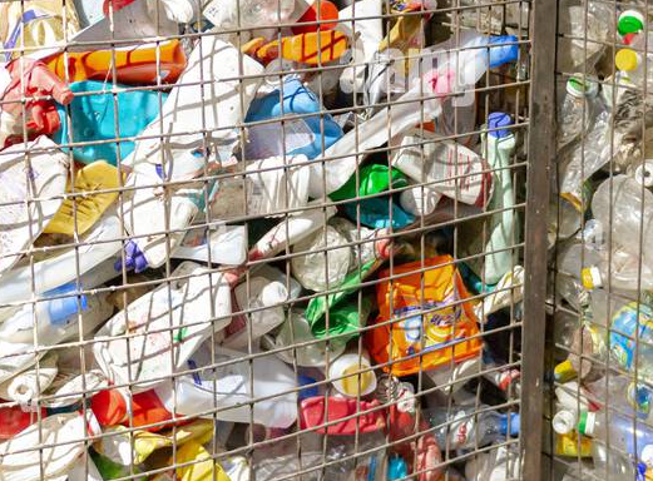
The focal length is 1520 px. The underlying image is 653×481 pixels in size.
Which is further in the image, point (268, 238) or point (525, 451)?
point (525, 451)

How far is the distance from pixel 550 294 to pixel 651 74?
1.16ft

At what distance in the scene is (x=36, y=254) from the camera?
68.2 inches

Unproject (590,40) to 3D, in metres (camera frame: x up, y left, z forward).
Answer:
(0.28, -0.37, 2.08)

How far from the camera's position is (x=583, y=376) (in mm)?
2200

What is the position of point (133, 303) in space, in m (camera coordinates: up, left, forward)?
(-0.07, 0.22, 1.78)

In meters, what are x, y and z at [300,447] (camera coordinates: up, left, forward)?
(-0.26, 0.03, 1.97)

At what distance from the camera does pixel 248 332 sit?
188 cm

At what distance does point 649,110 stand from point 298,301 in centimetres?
55

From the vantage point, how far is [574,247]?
7.08 feet

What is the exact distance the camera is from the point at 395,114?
76.1 inches

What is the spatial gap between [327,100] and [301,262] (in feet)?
0.72

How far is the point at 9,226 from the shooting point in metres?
1.67

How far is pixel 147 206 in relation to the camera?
1.76 m

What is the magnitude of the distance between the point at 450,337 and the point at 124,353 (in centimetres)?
49

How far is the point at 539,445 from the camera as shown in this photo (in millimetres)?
2193

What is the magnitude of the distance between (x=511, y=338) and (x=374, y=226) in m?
0.30

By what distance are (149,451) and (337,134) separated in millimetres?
446

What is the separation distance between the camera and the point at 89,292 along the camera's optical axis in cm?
170

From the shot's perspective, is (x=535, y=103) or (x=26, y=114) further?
(x=535, y=103)
